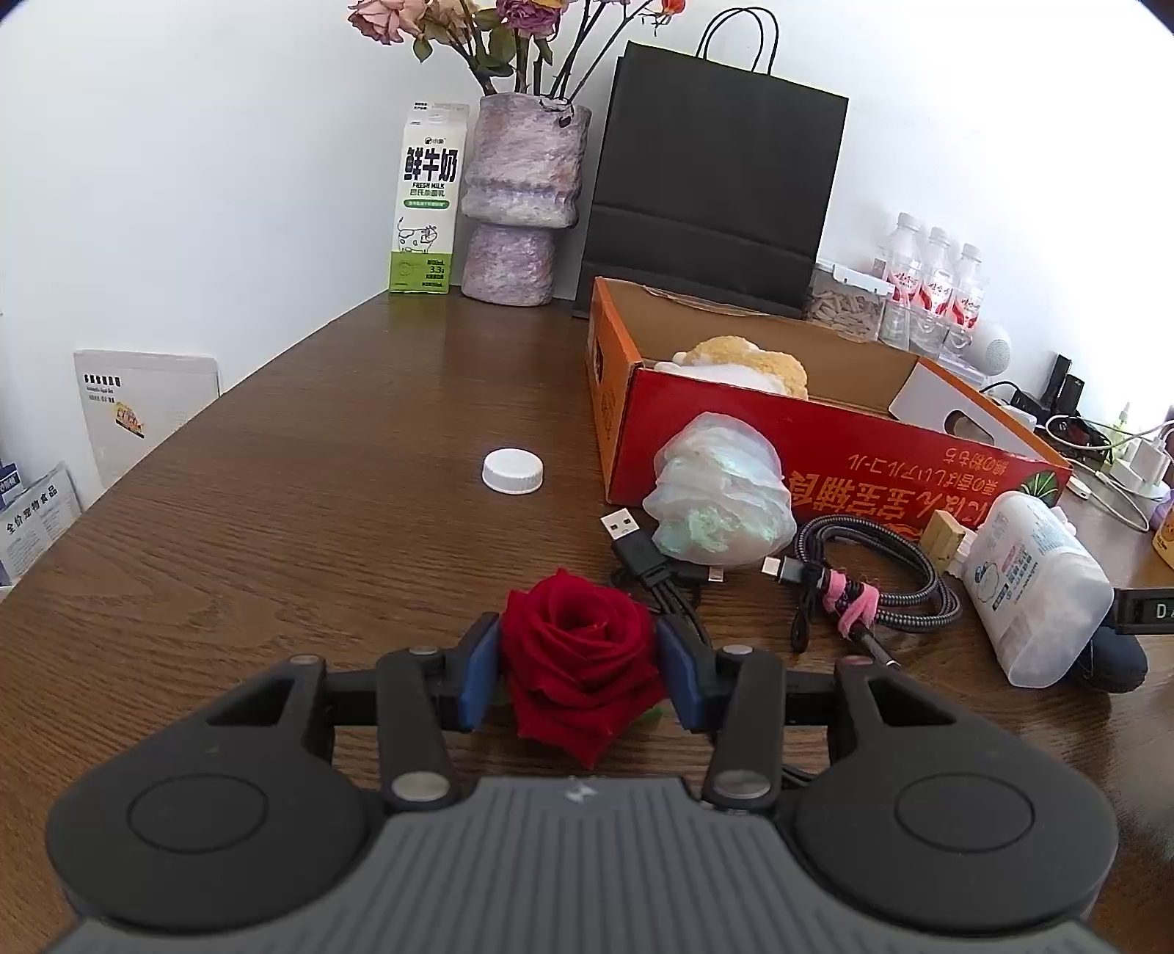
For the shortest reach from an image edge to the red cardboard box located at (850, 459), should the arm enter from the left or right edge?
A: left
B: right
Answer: B
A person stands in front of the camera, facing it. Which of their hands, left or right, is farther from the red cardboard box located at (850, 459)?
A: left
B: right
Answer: B
